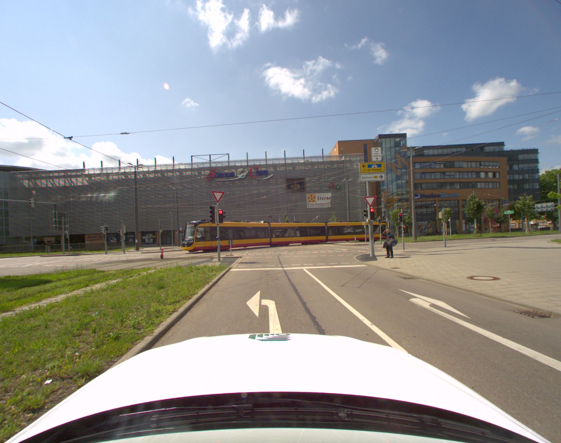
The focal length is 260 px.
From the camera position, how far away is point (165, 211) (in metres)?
71.7

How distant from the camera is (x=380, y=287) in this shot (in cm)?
749

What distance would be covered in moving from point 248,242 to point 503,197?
90927 millimetres

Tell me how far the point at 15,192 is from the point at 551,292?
10797cm

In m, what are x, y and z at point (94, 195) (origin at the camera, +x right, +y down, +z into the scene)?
(-53.71, -7.42, 71.10)

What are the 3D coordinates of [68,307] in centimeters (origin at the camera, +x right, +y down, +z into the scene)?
(-466, 186, 524)

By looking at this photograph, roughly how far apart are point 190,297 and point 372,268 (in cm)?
854

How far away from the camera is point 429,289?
7117mm

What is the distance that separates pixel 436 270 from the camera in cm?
1001

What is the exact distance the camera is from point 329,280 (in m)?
8.80

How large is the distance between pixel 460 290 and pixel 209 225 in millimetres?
23918

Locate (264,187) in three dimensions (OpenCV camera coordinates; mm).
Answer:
(-4638, -9395, 73177)

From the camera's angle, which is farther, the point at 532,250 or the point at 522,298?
the point at 532,250

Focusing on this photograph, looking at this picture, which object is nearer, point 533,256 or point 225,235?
point 533,256

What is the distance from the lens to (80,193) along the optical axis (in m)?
71.3

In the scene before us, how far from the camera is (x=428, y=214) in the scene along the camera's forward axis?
260 feet

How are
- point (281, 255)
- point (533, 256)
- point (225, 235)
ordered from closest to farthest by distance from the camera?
point (533, 256), point (281, 255), point (225, 235)

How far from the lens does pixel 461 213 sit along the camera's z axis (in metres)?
80.6

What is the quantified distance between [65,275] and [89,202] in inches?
3159

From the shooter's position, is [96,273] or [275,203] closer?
[96,273]

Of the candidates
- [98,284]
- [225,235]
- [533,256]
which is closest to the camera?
[98,284]

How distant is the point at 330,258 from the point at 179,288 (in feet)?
39.7

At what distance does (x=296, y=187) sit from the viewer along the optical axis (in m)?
72.1
